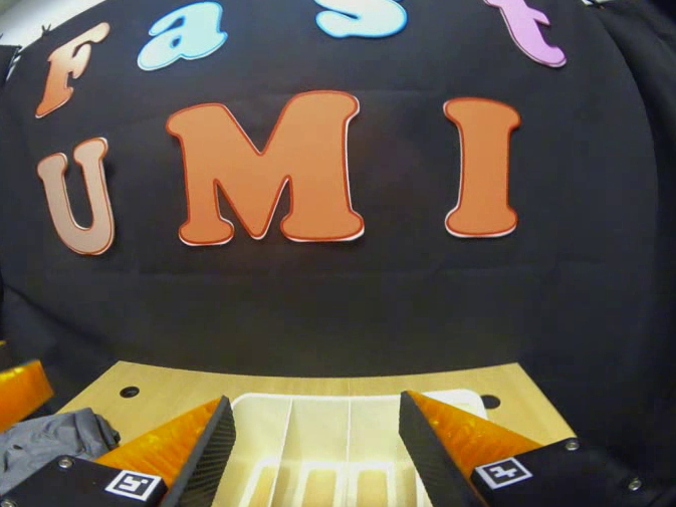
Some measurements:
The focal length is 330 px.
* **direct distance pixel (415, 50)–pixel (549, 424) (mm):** 856
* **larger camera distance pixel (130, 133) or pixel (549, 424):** pixel (130, 133)
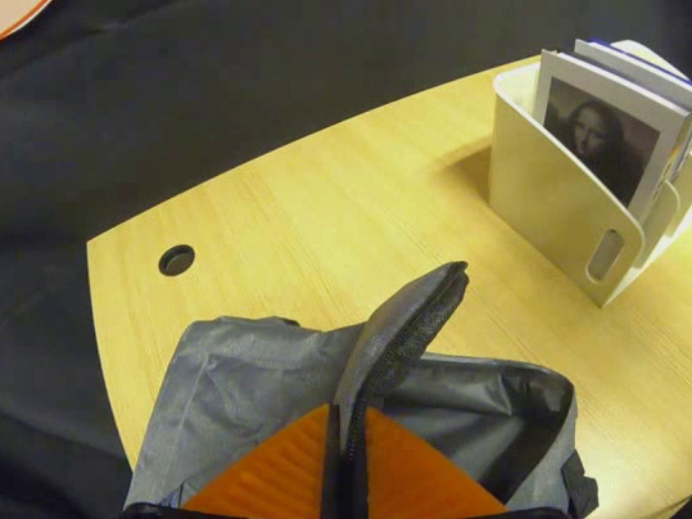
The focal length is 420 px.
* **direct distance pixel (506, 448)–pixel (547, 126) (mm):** 374
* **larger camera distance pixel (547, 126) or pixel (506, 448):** pixel (547, 126)
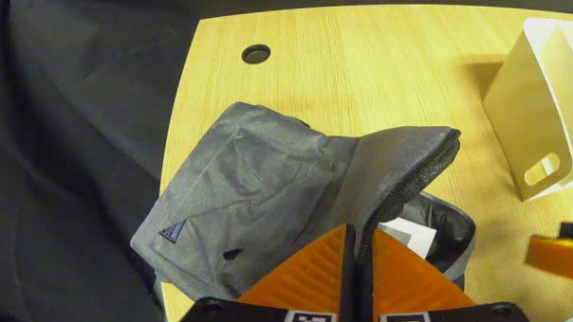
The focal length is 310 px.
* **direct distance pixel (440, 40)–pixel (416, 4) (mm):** 138
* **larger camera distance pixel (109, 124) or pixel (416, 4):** pixel (109, 124)
